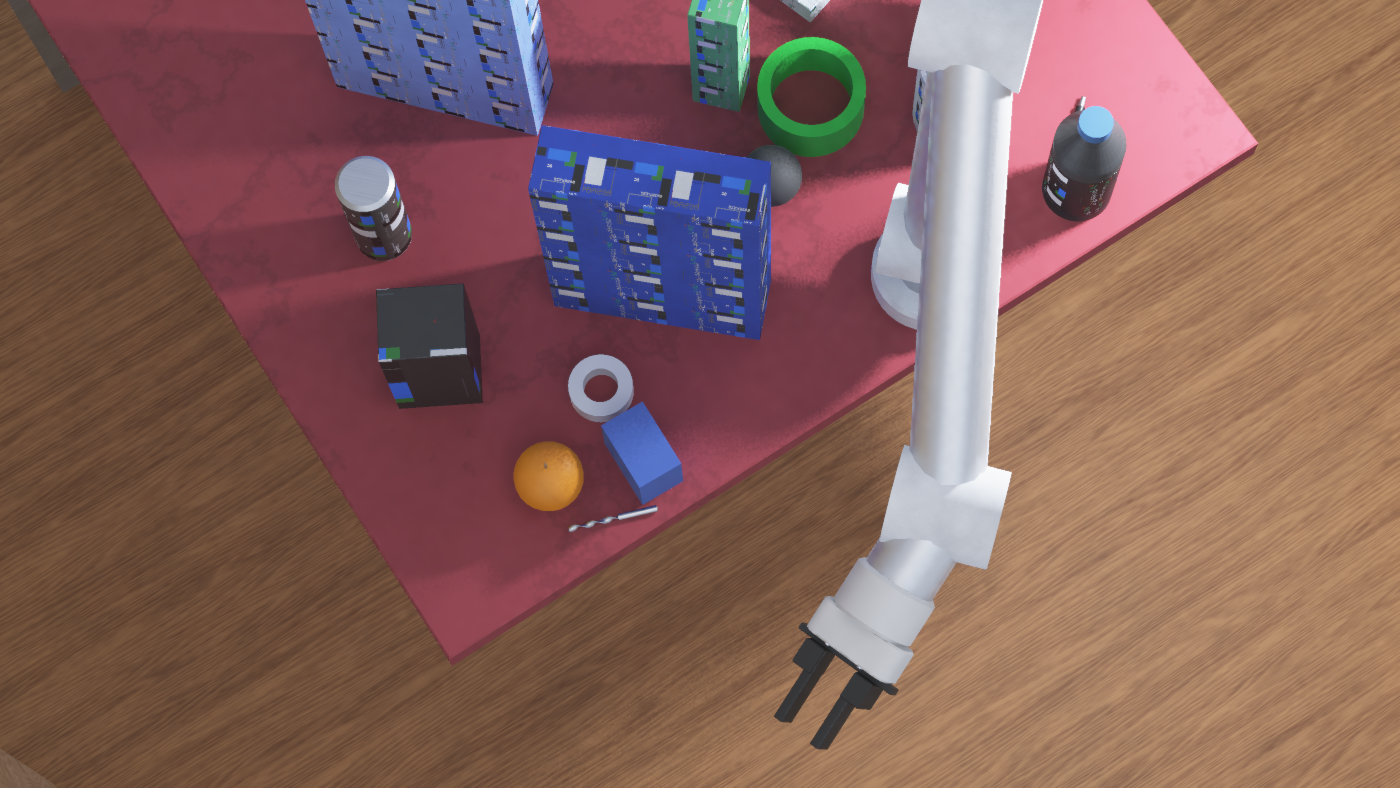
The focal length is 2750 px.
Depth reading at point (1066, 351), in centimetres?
349 cm.

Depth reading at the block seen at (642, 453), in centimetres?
242 cm.

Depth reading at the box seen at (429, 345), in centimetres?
237 cm.

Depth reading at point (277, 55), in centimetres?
261 cm.

